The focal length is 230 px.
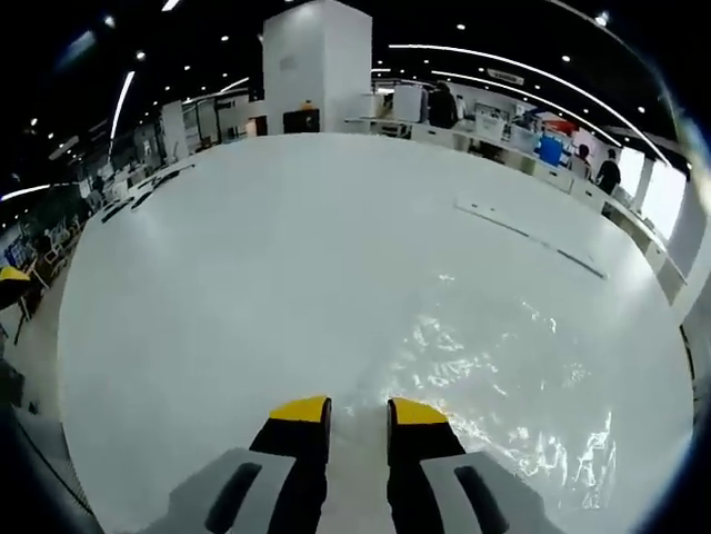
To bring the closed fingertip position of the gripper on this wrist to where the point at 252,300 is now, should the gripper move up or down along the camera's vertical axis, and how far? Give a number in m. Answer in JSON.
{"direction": "up", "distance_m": 0.042}

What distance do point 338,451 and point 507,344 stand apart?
15.1cm

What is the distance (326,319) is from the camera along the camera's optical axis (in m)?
0.18

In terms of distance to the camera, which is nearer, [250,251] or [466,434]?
[466,434]

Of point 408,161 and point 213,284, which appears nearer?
point 213,284

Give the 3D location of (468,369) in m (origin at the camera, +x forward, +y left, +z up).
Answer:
(0.147, -0.080, -0.060)

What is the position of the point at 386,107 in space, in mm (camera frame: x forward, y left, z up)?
(1937, -311, 1893)

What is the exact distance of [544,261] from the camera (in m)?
0.25

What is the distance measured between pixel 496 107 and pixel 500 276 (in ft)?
23.29

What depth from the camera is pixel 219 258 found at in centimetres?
24.0

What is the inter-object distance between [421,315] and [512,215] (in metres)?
0.33

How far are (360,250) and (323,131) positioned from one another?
95.15 inches

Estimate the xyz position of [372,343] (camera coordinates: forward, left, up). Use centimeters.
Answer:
(16.6, -1.2, -4.1)

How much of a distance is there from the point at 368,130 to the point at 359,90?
0.56 m

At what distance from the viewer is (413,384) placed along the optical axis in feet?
0.47

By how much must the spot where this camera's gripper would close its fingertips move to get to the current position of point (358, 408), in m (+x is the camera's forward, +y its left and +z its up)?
(0.002, 0.010, -0.020)

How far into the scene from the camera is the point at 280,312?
18.6 centimetres

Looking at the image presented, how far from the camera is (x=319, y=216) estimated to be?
308 mm

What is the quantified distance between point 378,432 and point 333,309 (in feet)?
0.33

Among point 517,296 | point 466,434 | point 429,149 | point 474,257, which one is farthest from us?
point 429,149

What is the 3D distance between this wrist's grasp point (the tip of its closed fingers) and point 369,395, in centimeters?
1.6

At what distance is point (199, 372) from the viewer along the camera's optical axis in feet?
0.46

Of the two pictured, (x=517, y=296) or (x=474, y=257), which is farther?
(x=474, y=257)

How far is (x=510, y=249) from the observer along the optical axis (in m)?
0.26

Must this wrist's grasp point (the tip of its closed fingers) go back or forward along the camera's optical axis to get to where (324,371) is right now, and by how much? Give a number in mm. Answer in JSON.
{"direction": "forward", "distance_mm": 21}

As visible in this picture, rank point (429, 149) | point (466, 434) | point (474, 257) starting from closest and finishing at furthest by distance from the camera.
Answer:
1. point (466, 434)
2. point (474, 257)
3. point (429, 149)

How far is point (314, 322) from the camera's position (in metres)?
0.18
